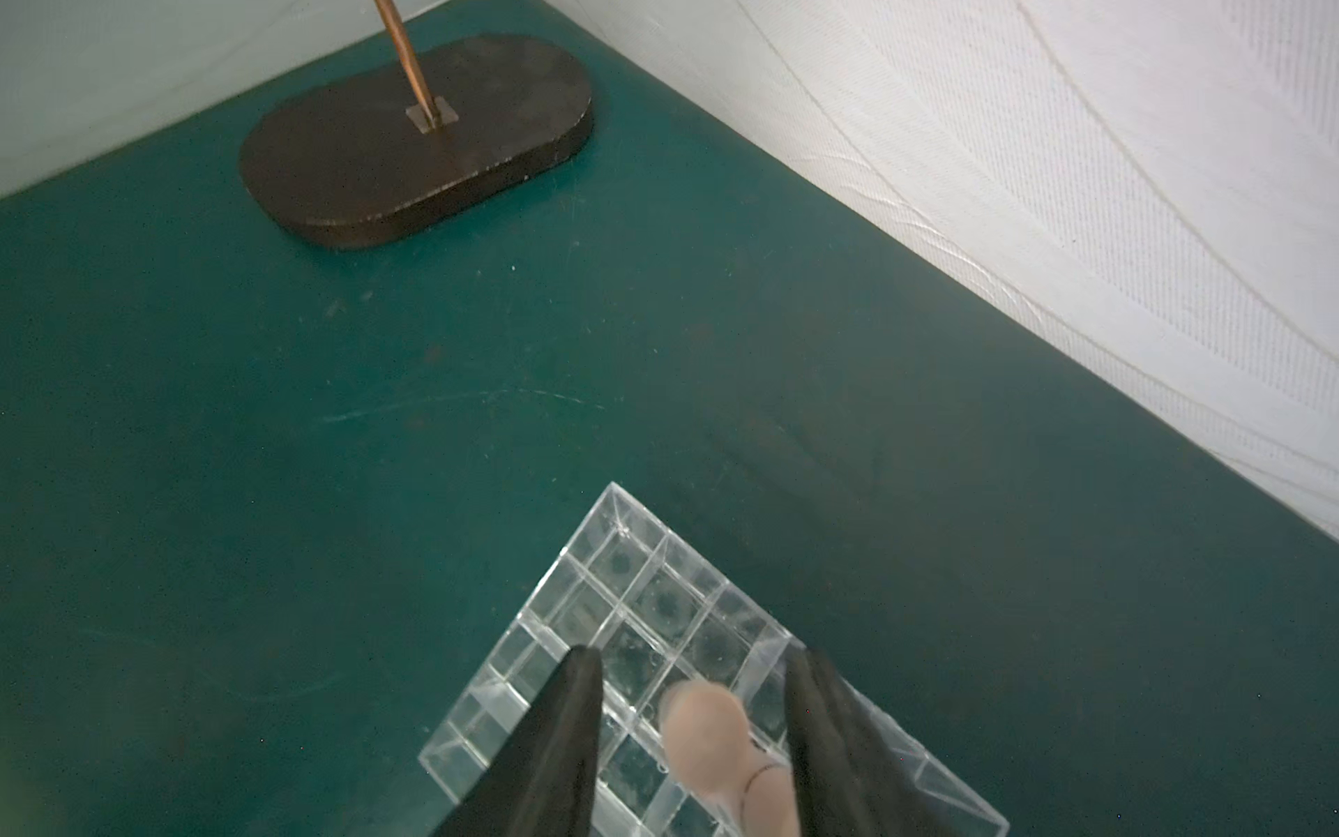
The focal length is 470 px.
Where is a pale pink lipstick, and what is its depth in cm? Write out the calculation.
Location: (705, 731)
Edges: (691, 794), (757, 744)
Apparent size = sqrt((757 - 691)^2 + (794 - 744)^2) = 83 px
True size ≈ 1.6 cm
Depth = focal length * true size / apparent size = 470 * 1.6 / 83 = 9.1 cm
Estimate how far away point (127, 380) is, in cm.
23.3
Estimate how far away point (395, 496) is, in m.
0.222
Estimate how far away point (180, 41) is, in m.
0.304
